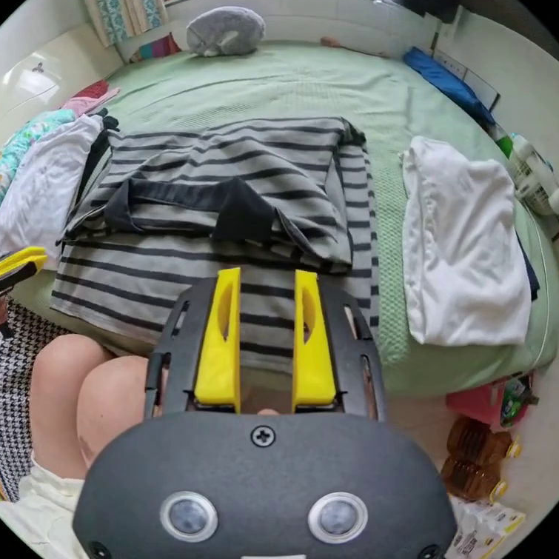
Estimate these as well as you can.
### Which of the two, pixel (340, 327) or pixel (135, 318), is further from the camera?
pixel (135, 318)

### Which of the two, pixel (181, 158) or pixel (253, 354), is further from the camera?
pixel (181, 158)

### Which of the two, pixel (234, 131) or pixel (379, 263), is further from the camera?
pixel (234, 131)

### Would you say pixel (336, 179) sits under 0.6 m away from the camera?
yep

### Quick check: how far is pixel (336, 179) from pixel (234, 131)?
0.195 m

### Determine the distance from pixel (135, 318) to pixel (253, 354).
0.171 m

